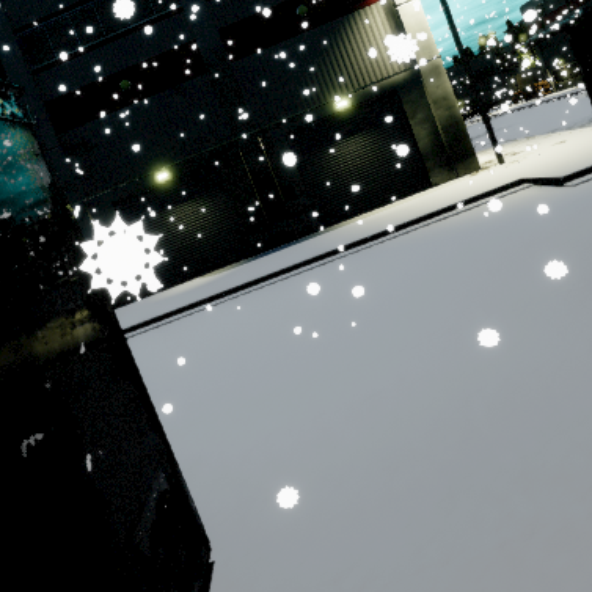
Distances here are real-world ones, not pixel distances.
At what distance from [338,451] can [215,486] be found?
1490mm

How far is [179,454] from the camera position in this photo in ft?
23.7

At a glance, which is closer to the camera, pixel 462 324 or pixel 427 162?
pixel 462 324

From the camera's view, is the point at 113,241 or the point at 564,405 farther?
the point at 564,405

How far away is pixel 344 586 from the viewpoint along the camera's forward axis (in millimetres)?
4217

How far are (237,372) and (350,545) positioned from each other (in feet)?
16.9

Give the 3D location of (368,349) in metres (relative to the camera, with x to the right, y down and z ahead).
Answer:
(1.11, 0.78, 8.30)

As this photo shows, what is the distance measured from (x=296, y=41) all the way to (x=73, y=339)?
66.3 ft

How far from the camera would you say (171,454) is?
3.03 m

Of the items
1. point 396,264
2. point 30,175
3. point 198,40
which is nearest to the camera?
point 30,175

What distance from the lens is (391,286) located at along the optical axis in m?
11.0

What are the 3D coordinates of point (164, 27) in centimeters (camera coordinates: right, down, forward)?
(-548, -1117, 1906)

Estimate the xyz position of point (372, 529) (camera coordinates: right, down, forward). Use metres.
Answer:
(0.62, 1.91, 4.65)

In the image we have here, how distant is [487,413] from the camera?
5.61 metres

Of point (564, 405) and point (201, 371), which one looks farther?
point (201, 371)

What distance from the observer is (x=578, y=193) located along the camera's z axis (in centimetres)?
1256

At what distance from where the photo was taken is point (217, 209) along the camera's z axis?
21.3 metres

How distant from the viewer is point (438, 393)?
6327mm

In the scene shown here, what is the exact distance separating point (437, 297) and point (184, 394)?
488cm

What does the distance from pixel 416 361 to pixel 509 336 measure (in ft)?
4.02

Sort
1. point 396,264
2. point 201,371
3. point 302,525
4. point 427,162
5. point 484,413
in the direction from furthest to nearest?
1. point 427,162
2. point 396,264
3. point 201,371
4. point 484,413
5. point 302,525

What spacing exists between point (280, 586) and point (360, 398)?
2.82 m

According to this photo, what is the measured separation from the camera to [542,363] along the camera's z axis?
20.2ft
